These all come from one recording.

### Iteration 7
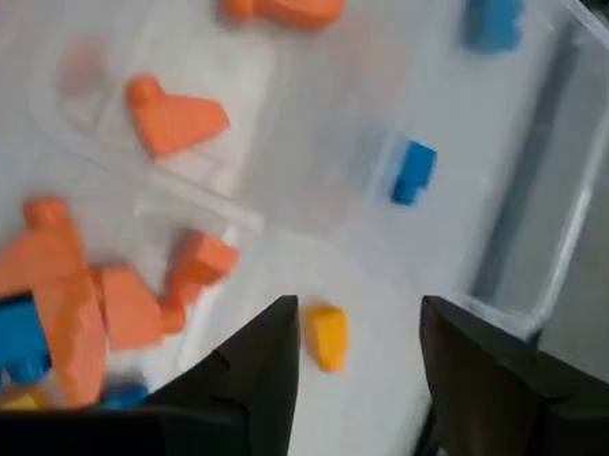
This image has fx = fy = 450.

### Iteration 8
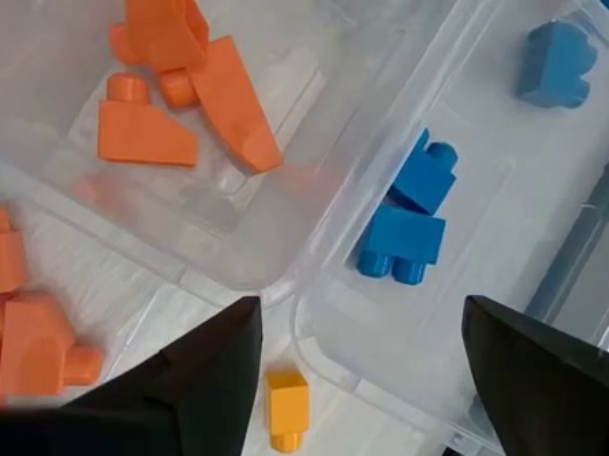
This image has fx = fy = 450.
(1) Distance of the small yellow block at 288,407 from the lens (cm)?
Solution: 34.7 centimeters
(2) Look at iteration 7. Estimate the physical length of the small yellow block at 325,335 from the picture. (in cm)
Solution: 6.1 centimeters
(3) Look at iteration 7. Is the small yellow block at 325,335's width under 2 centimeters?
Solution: No
